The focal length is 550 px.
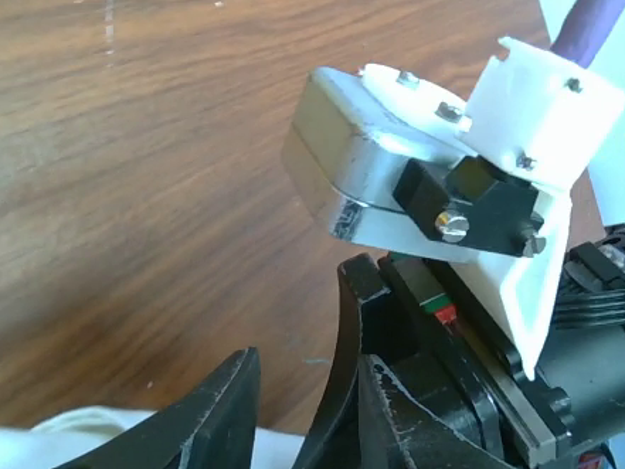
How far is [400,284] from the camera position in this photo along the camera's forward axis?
0.486ft

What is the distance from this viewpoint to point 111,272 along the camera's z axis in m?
0.207

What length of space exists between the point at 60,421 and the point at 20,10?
0.143 metres

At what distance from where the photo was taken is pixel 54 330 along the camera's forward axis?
190mm

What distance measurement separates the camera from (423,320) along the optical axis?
5.50 inches

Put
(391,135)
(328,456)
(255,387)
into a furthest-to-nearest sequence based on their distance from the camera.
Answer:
1. (328,456)
2. (255,387)
3. (391,135)

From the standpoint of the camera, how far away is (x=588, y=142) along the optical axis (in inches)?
3.98

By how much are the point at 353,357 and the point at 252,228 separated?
4.45 inches

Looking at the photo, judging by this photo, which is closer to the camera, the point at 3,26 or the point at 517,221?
the point at 517,221

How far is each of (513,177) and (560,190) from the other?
0.040 ft

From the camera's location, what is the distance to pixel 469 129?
104 millimetres

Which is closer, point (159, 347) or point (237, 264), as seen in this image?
point (159, 347)

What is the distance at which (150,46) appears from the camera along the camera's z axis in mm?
238

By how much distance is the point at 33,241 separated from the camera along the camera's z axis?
190 millimetres

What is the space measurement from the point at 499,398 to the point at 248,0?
9.28 inches

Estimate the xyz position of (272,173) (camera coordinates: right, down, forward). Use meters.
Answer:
(-0.019, -0.029, 0.275)

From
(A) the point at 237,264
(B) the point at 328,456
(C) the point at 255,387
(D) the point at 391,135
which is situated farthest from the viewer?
(A) the point at 237,264

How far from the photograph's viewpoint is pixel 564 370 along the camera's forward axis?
0.464ft

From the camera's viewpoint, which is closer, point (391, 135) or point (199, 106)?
point (391, 135)

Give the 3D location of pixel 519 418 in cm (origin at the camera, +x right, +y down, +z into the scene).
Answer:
(4.6, 4.1, 11.8)

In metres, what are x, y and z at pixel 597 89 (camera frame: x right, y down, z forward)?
(0.050, -0.025, 0.096)

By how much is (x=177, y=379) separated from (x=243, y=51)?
0.516ft

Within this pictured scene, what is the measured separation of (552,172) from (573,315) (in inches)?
2.50
